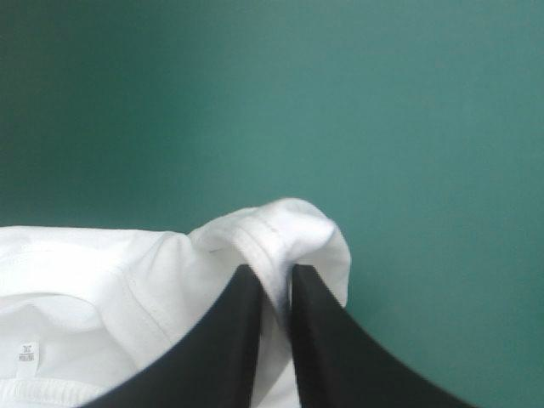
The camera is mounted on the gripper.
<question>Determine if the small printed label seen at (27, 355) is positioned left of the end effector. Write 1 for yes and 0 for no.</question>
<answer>1</answer>
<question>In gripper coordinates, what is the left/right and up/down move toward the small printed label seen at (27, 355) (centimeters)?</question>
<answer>You'd move 11.0 centimeters left and 6.5 centimeters down.</answer>
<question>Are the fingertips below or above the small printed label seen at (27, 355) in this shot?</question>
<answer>In the shot, the fingertips are above the small printed label seen at (27, 355).</answer>
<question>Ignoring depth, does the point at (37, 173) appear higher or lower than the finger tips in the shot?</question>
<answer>The point at (37, 173) is higher in the shot.</answer>
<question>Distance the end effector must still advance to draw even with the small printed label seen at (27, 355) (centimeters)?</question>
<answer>Close to 4.6 centimeters.</answer>
